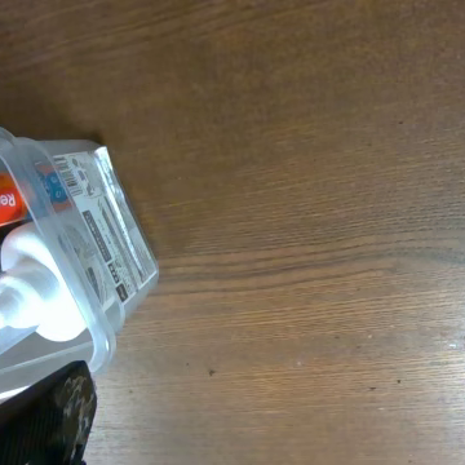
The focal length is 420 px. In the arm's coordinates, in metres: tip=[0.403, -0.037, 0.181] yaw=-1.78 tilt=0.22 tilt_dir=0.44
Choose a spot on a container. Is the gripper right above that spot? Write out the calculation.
Container: at (110, 246)
Where the gripper would land: (308, 213)
Offset right in the image ≈ -0.114 m
Offset up in the image ≈ -0.013 m
Image right, in the arm's axes = (cos(yaw), sin(yaw)) = (cos(-1.78), sin(-1.78)) = (-0.208, -0.978)
Image up, in the arm's axes = (-sin(yaw), cos(yaw)) = (0.978, -0.208)
Move = offset right × image right + offset up × image up = -0.114 × (-0.208, -0.978) + (-0.013) × (0.978, -0.208) = (0.011, 0.114) m
New position = tip + move = (0.403, -0.037) + (0.011, 0.114) = (0.414, 0.077) m
Distance to move = √(0.011² + 0.114²) = 0.115 m
Lined up (within 0.02 m)? 0.115 ≥ 0.02, so no
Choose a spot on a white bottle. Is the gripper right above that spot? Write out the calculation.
White bottle: at (18, 304)
Where the gripper would land: (308, 213)
Offset right in the image ≈ -0.121 m
Offset up in the image ≈ -0.019 m
Image right, in the arm's axes = (cos(yaw), sin(yaw)) = (cos(-1.78), sin(-1.78)) = (-0.208, -0.978)
Image up, in the arm's axes = (-sin(yaw), cos(yaw)) = (0.978, -0.208)
Move = offset right × image right + offset up × image up = -0.121 × (-0.208, -0.978) + (-0.019) × (0.978, -0.208) = (0.007, 0.122) m
New position = tip + move = (0.403, -0.037) + (0.007, 0.122) = (0.410, 0.085) m
Distance to move = √(0.007² + 0.122²) = 0.122 m
Lined up (within 0.02 m)? 0.122 ≥ 0.02, so no
